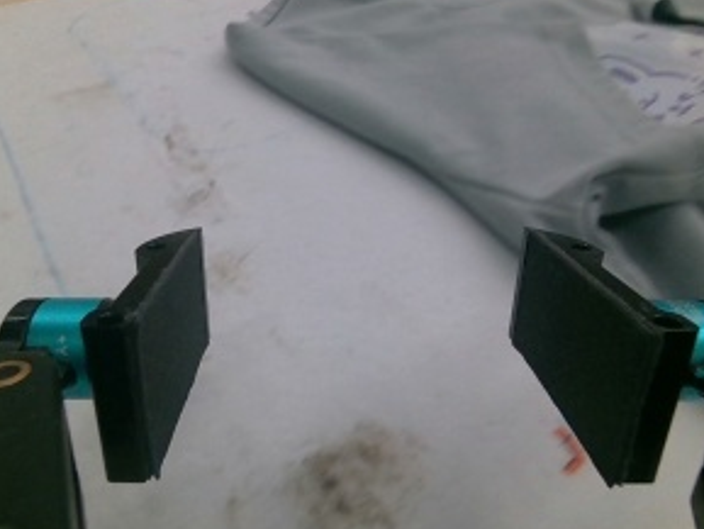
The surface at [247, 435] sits 12.7 centimeters from the camera.
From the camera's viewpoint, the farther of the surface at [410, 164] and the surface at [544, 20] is the surface at [544, 20].
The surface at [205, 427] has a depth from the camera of 12.8 centimeters.
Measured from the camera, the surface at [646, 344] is 7.3 centimeters away.
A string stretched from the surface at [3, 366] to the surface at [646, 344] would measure 8.4 centimeters.
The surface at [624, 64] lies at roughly 25.2 centimeters from the camera.
